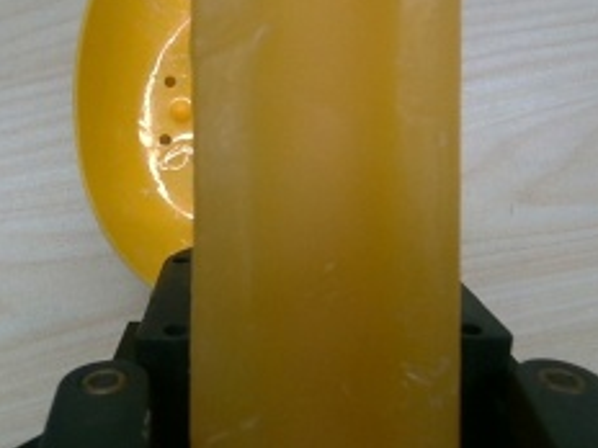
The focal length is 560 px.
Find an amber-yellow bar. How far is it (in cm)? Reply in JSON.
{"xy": [326, 16], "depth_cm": 6.3}
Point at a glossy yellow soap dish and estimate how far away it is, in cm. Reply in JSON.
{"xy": [132, 88], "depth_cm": 18.0}
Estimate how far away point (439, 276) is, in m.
0.067
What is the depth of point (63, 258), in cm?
21.1
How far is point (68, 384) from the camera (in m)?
0.075
